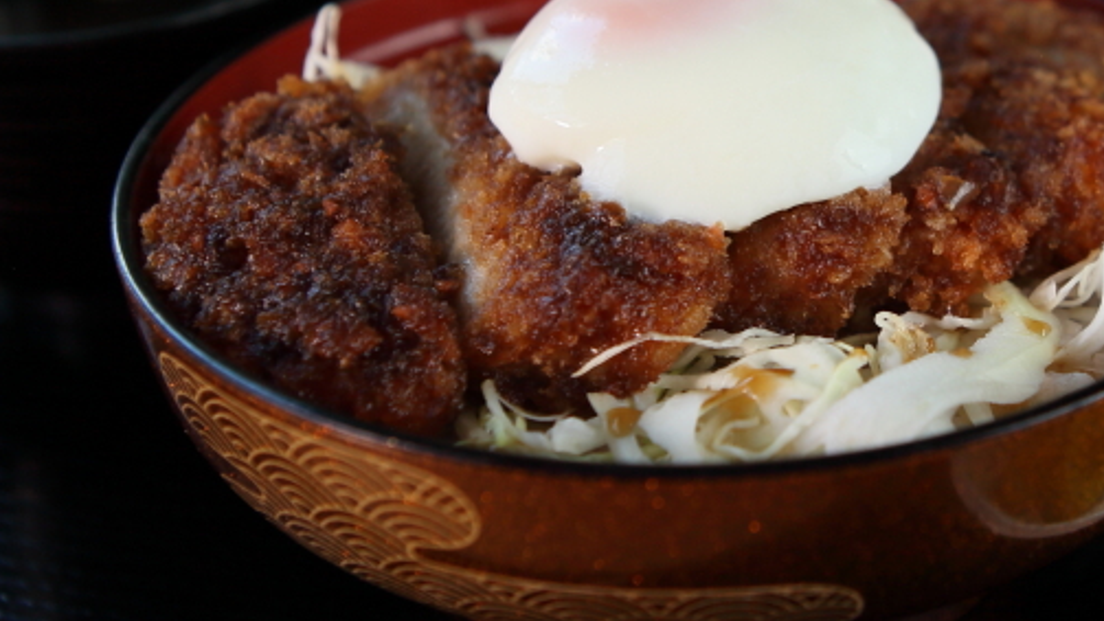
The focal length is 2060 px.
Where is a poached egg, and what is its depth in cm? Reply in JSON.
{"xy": [718, 84], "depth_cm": 29.7}
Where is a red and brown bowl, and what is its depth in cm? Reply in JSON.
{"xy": [694, 529], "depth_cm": 25.2}
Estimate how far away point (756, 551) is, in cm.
25.5
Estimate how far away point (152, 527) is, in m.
0.328
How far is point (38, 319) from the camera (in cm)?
37.9
